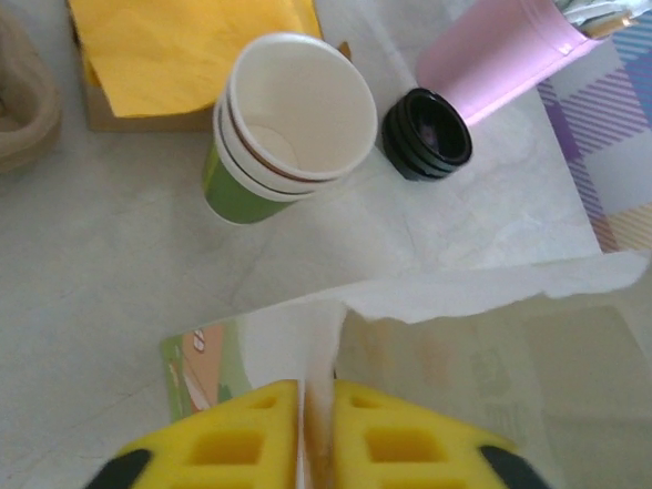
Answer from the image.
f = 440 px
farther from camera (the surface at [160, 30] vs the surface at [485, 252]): The surface at [485, 252]
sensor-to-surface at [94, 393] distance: 28 cm
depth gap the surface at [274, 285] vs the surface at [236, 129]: 13 cm
